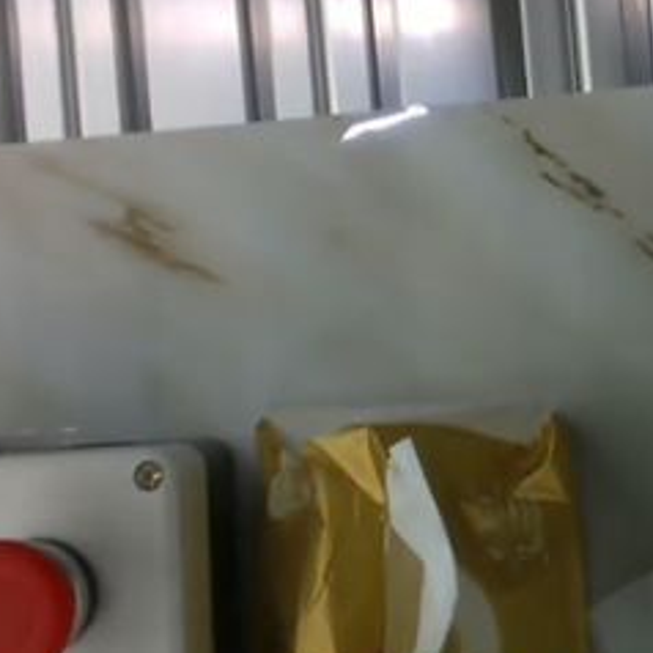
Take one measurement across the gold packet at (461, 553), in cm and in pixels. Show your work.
True span ≈ 9.2 cm
Endpoints: (259, 559), (580, 550)
Apparent span = √((580 - 259)² + (559 - 550)²) = 321 px
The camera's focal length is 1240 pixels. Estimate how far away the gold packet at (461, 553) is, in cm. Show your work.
Depth = focal length · true span / apparent span = 1240 · 9.2 / 321 = 35.5 cm
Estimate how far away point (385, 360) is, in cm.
38.2
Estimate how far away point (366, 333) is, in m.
0.38
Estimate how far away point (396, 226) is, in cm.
38.3
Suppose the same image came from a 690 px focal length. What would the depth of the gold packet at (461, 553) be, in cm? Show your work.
Depth = focal length · true span / apparent span = 690 · 9.2 / 321 = 19.8 cm
